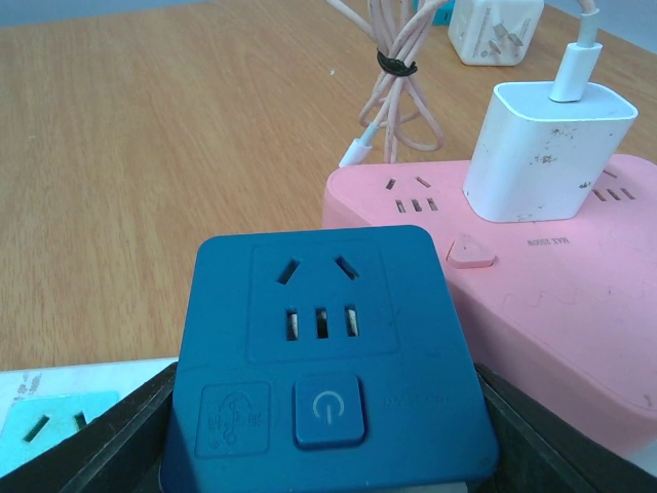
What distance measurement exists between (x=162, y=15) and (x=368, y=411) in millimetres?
465

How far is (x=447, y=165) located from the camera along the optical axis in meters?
0.171

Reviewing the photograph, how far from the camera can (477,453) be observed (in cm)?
6.9

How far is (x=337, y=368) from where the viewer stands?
78 millimetres

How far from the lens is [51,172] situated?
25.0cm

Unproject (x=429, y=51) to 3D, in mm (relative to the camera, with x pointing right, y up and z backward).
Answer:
(97, 179, -374)

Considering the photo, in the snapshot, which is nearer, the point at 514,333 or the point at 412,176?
the point at 514,333

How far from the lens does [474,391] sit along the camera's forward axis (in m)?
0.076

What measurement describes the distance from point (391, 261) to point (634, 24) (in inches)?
19.70

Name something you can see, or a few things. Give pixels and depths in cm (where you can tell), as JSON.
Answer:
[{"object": "white charger", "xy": [543, 154], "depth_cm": 12.7}, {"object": "tied pink cable", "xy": [395, 92]}]

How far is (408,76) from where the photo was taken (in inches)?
5.92

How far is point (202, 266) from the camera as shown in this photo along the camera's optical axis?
0.094m

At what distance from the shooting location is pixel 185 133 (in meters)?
0.280

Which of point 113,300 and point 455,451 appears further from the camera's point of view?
point 113,300

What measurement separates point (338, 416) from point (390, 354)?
0.016m

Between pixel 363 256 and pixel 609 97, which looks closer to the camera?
pixel 363 256

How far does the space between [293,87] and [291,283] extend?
10.61 inches

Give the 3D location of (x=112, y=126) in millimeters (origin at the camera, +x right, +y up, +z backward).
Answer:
(-151, 82, -283)
